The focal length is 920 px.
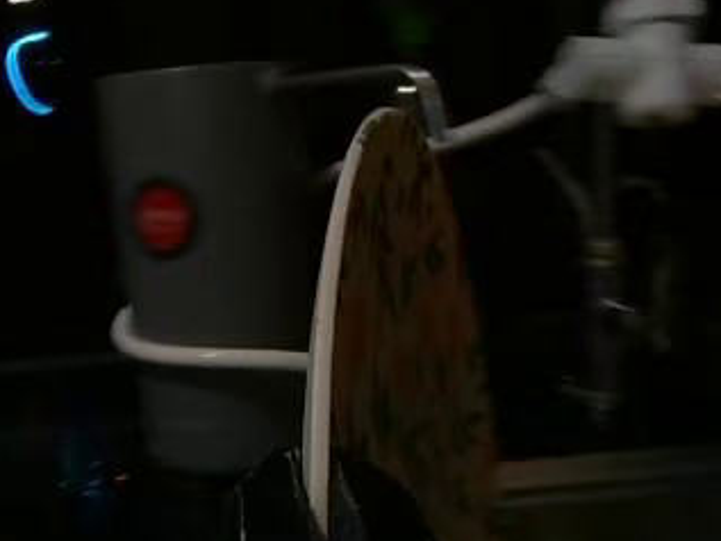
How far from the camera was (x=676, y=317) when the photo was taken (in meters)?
0.582

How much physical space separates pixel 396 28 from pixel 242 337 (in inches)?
8.35

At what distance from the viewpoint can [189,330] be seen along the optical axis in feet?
1.687

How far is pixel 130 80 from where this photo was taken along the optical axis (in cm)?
48.8

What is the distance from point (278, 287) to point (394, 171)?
35.0 cm

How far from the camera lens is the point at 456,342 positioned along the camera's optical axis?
21.0 centimetres

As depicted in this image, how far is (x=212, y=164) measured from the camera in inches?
19.33

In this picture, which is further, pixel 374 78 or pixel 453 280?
pixel 374 78

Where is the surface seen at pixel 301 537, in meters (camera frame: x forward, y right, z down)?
(0.083, -0.006, 0.025)

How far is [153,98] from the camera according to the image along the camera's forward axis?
0.484 m

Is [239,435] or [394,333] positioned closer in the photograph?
[394,333]

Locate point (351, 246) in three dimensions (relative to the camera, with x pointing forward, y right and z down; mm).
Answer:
(143, -2, -4)

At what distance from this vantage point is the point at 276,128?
1.646 ft

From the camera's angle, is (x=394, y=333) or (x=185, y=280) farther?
(x=185, y=280)

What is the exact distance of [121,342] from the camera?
1.755ft

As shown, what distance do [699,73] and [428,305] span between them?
26.9cm

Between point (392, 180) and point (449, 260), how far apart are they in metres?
0.041

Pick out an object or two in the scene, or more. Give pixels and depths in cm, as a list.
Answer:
- plate [394,339]: 17.0 cm
